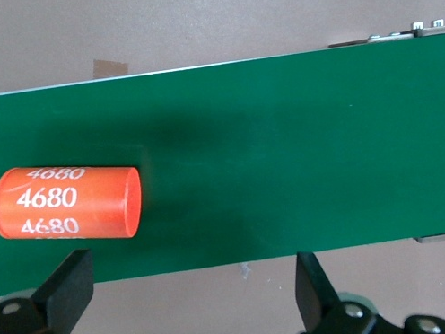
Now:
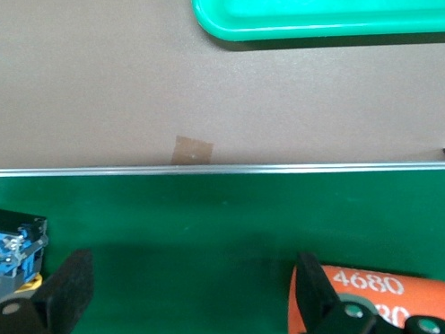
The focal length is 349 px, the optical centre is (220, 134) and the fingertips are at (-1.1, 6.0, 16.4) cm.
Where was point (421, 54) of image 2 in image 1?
out of view
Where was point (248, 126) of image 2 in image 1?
[157, 43]
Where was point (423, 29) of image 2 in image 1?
out of view
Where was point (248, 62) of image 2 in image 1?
out of view
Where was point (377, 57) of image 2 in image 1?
out of view
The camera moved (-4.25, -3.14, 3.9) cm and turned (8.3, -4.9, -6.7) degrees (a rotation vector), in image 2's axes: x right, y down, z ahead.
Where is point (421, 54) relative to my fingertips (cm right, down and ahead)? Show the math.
Same point in image 1: out of view, so can't triangulate
Depth by eye ≈ 25.6 cm
Right of the camera ≈ 14.9 cm
Down from the camera ≈ -5.9 cm
Offset = (right, down, depth) − fingertips = (14.9, -5.9, 25.6) − (-1.1, 6.0, 16.4) = (16.0, -11.9, 9.2) cm
Would closing now pinch that exact spot? no
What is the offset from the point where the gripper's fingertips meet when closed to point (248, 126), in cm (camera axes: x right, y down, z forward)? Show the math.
Same point in image 1: (157, 43)
Lens distortion: small
Corrected for the turn = (157, 43) rotated by (-8.3, 4.9, 6.7) degrees = (196, 91)
Disparity in x = 196 − 248 = -52 px
Pixels from centre = 196 − 220 = -24 px
Depth = (focal length × move right − pixels from centre × move ahead) ÷ disparity = (349 × (-4.25) − (-24) × 3.9) ÷ (-52) = (-1483.25 − (-93.6)) ÷ (-52) = -1389.65 ÷ (-52) = 26.7 cm
Right of the camera = (x − centre x) × depth ÷ focal length = (248 − 220) × 26.7 ÷ 349 = 2.1 cm
Down from the camera = (y − centre y) × depth ÷ focal length = (126 − 134) × 26.7 ÷ 349 = -0.6 cm
Offset = (right, down, depth) − fingertips = (2.1, -0.6, 26.7) − (-1.1, 6.0, 16.4) = (3.2, -6.6, 10.3) cm
Would closing now pinch that exact spot? no
